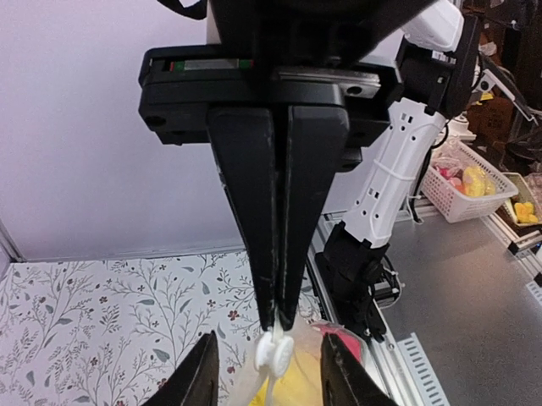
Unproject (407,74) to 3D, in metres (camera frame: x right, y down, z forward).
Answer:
(0.168, -0.150, 0.299)

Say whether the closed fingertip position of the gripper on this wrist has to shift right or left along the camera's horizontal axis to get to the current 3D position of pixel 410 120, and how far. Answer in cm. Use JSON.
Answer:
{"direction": "right", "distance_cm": 16.7}

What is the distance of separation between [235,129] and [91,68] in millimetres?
458

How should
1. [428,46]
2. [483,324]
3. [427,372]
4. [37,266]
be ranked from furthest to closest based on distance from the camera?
[37,266]
[483,324]
[427,372]
[428,46]

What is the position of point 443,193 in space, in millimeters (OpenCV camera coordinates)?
(421, -15, 610)

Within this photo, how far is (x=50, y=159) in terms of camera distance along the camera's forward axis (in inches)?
17.74

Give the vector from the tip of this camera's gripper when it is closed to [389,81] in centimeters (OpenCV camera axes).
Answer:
(4.7, -9.8, 0.7)

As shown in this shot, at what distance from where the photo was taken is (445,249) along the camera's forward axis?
0.56 m

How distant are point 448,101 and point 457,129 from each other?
3.162ft

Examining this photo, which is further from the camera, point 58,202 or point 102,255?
point 102,255

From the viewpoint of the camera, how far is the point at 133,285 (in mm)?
490

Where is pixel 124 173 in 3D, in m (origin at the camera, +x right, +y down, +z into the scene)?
(-0.276, -0.049, 0.505)

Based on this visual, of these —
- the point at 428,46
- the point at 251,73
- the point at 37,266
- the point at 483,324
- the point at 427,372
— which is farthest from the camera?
the point at 37,266

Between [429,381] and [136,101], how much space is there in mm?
649

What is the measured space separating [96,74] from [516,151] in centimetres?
338.7

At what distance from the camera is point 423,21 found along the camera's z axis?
0.700ft

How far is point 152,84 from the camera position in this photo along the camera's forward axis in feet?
0.28

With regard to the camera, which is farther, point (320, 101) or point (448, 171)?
point (448, 171)

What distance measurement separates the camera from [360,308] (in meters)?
0.43

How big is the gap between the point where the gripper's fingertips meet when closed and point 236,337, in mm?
364

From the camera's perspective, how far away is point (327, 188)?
0.297 feet

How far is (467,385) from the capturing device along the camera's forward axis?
1.015ft

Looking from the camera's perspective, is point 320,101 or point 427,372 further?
point 427,372

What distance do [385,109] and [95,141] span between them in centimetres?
50.7

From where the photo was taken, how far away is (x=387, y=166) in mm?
334

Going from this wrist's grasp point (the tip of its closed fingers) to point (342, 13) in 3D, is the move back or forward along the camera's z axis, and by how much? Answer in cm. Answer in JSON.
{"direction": "back", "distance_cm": 4.7}

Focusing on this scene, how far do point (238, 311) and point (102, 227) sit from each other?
35.3cm
